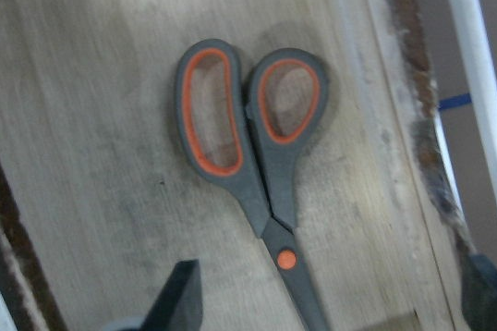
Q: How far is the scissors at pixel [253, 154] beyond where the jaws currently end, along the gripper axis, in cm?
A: 6.6 centimetres.
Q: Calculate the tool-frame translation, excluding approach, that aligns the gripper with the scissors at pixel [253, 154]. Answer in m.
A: Left by 0.035 metres, then up by 0.028 metres.
